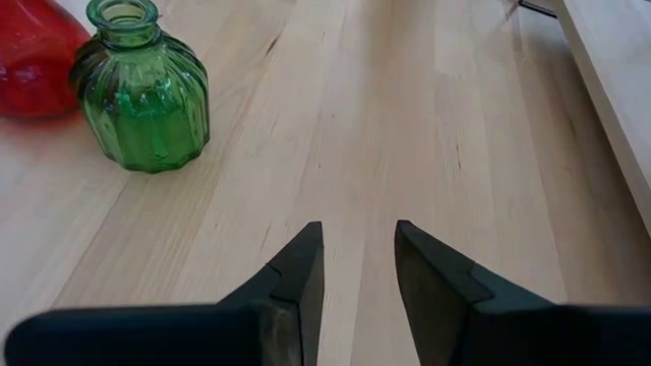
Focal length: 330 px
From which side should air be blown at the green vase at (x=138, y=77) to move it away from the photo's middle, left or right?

Right.

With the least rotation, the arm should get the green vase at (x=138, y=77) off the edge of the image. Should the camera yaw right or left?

Right.

